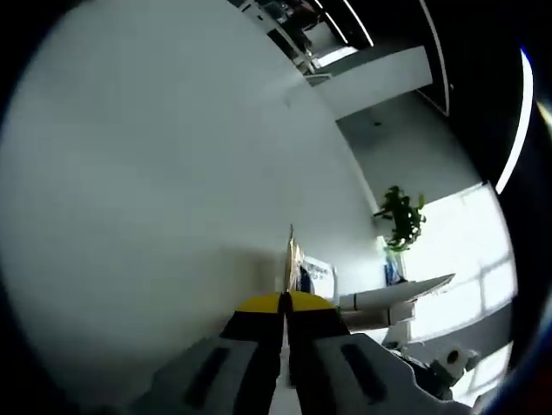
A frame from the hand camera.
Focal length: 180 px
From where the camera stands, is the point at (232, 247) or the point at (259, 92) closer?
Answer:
point at (232, 247)
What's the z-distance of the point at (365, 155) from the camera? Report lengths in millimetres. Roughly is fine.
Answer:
2797
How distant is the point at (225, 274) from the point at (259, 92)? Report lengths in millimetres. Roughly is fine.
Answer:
284
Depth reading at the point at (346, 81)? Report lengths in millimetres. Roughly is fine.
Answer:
2070
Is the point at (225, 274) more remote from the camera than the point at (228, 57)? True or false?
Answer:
false
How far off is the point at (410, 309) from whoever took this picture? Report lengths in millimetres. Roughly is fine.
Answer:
174
